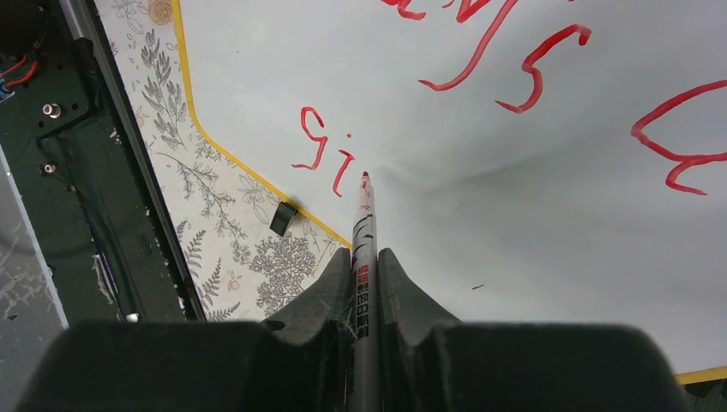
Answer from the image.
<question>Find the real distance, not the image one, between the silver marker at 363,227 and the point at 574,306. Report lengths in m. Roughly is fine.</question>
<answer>about 0.13 metres</answer>
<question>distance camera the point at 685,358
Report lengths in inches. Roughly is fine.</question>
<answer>about 7 inches</answer>
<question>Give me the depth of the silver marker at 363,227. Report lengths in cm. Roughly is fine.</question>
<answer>about 15 centimetres</answer>
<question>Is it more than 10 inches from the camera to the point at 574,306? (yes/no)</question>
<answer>no</answer>
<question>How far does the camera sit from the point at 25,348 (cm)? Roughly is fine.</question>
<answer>about 36 centimetres</answer>
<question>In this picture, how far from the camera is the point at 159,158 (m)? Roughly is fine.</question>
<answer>about 0.34 metres</answer>
